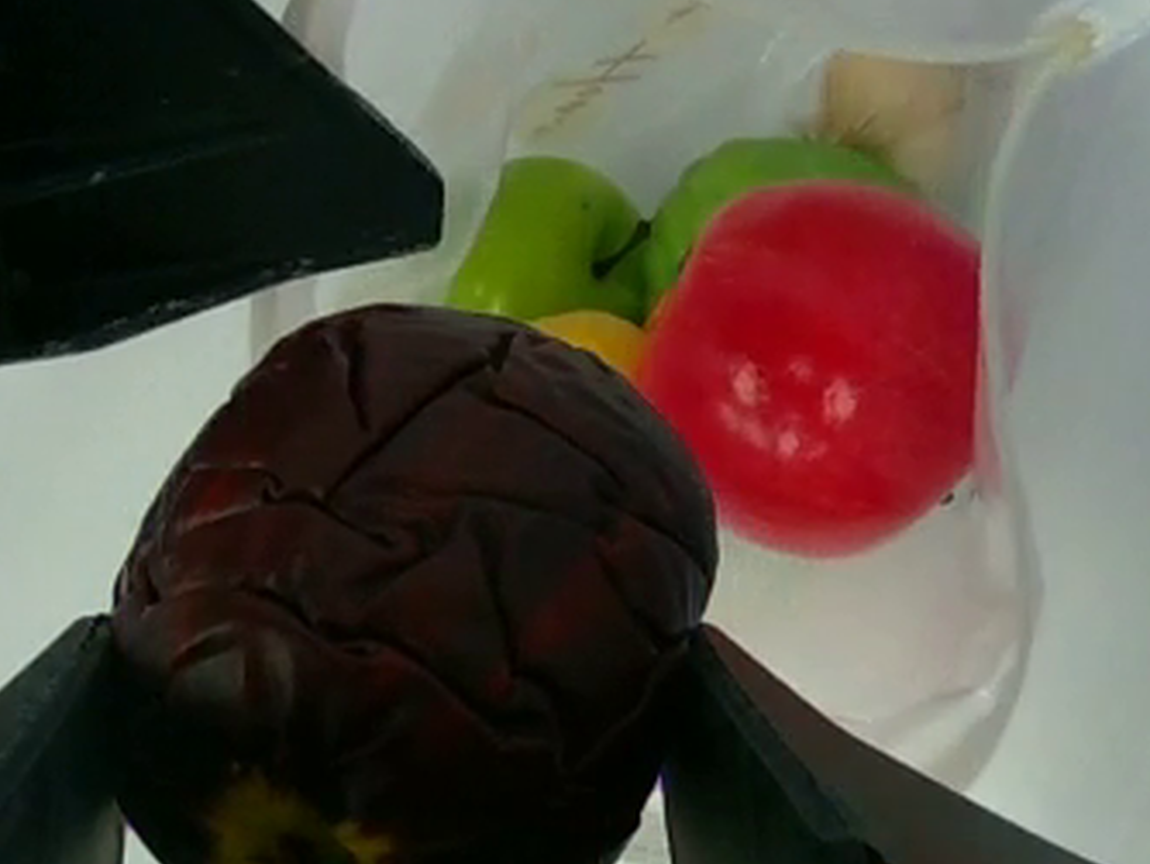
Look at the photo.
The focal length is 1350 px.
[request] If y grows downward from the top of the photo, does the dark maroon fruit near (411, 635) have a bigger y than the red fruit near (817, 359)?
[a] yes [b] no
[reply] [a]
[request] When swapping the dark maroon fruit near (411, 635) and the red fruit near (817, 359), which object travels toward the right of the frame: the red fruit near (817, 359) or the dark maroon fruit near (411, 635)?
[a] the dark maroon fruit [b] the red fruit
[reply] [a]
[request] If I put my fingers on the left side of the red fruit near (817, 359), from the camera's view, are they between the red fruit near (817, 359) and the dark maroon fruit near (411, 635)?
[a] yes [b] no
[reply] [a]
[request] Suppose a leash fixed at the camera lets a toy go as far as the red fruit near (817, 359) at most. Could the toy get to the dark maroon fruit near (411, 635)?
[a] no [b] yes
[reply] [b]
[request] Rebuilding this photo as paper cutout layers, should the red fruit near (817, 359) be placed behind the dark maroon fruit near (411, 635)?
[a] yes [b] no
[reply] [a]
